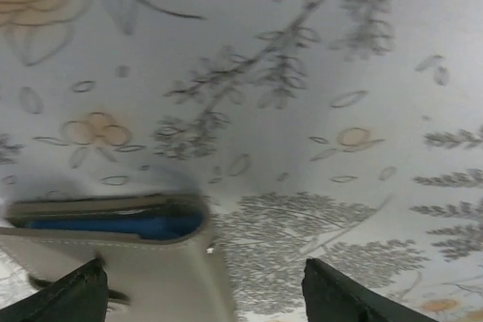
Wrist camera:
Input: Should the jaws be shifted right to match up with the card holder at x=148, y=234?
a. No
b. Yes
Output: a
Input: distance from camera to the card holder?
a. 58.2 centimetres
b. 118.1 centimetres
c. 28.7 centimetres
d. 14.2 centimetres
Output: d
